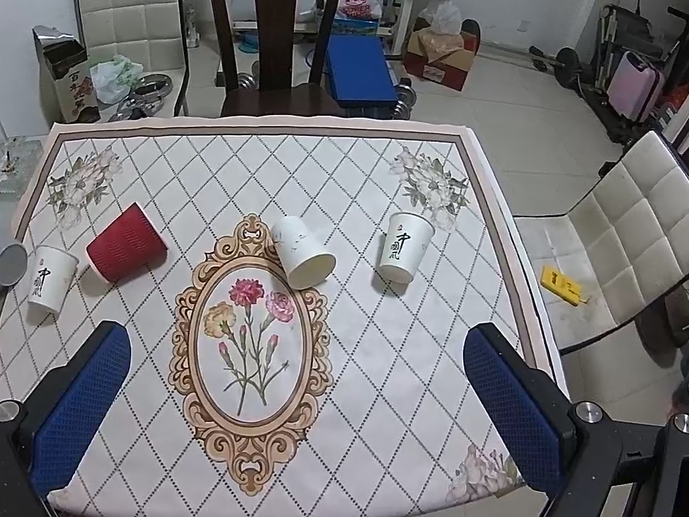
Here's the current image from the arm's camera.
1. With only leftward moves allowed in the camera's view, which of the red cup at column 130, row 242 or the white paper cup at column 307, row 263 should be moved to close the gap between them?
the white paper cup
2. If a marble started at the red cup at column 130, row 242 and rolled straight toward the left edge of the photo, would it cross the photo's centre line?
no
